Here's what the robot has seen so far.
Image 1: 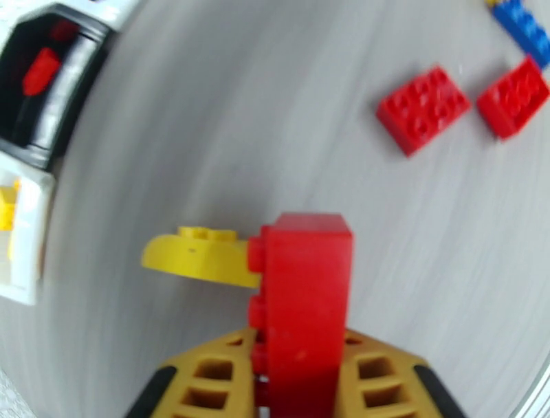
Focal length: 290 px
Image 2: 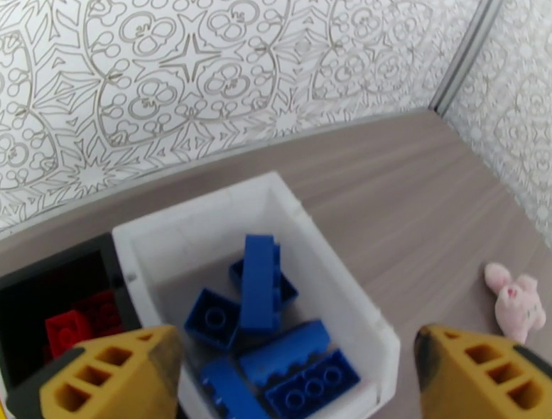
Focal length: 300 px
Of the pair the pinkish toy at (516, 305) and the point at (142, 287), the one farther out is the pinkish toy at (516, 305).
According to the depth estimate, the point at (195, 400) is 11.6cm from the camera.
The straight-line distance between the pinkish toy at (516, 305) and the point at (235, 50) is 38.4cm.
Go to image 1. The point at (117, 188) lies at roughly 17.4cm from the camera.
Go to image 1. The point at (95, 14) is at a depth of 14.1cm.
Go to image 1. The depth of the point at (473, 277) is 14.1cm.
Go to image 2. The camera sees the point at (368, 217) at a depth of 29.9cm.
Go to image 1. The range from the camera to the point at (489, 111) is 13.4cm.
